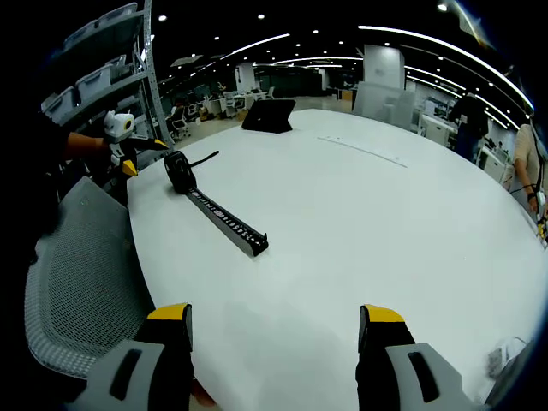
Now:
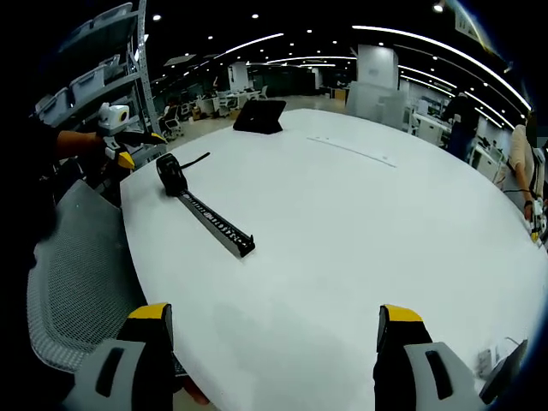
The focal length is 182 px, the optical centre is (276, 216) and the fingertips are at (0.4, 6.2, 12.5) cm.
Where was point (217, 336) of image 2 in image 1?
[228, 337]
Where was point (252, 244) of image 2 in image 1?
[265, 243]
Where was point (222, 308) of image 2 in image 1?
[233, 308]
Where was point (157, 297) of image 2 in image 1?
[165, 296]
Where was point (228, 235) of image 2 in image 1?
[240, 233]
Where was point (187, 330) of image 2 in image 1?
[198, 331]
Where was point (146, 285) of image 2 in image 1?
[153, 284]
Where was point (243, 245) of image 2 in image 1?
[256, 244]
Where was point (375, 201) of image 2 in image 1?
[388, 201]
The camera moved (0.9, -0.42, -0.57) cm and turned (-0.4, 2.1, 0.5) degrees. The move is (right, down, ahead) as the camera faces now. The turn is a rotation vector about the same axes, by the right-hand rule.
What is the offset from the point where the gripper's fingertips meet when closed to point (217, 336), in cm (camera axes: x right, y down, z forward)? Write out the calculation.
In image 1: (228, 337)
Lens distortion: too large to triangulate
Depth ≈ 15.4 cm
Right of the camera ≈ -6.2 cm
Down from the camera ≈ 12.6 cm
From the fingertips = (right, down, depth) - fingertips = (-6.2, 12.6, 15.4) - (0.4, 6.2, 12.5) = (-6.6, 6.4, 2.9) cm
Between the fingers? no
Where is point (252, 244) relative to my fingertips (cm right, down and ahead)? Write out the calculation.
In image 1: (265, 243)
Lens distortion: small
Without the rotation = (265, 243) rotated by (0.4, -2.1, -0.5) degrees = (259, 242)
Disparity in x = 259 - 252 = 7 px, too small to triangulate
Depth ≈ 23.6 cm
Right of the camera = (x - centre x) × depth / focal length = (252 - 276) × 23.6 / 182 = -3.1 cm
Down from the camera = (y - centre y) × depth / focal length = (244 - 216) × 23.6 / 182 = 3.6 cm
From the fingertips = (right, down, depth) - fingertips = (-3.1, 3.6, 23.6) - (0.4, 6.2, 12.5) = (-3.5, -2.6, 11.1) cm
Between the fingers? no
